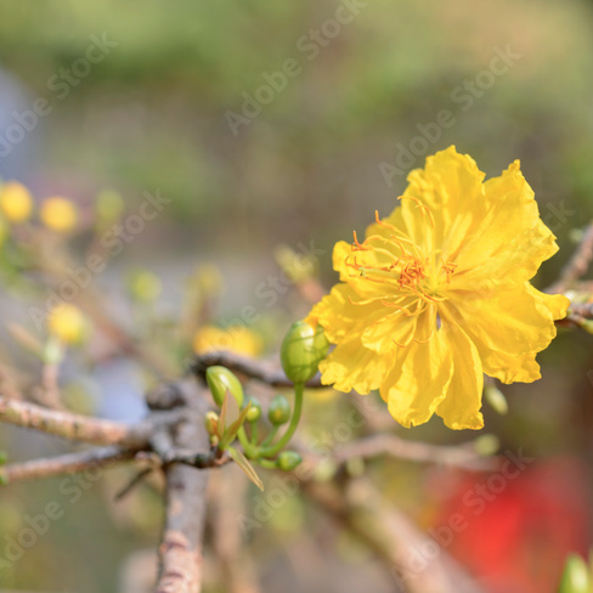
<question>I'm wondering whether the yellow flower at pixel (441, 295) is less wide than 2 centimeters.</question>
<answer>No</answer>
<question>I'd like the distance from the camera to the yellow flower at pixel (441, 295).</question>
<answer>I'd estimate 15.0 centimeters.</answer>
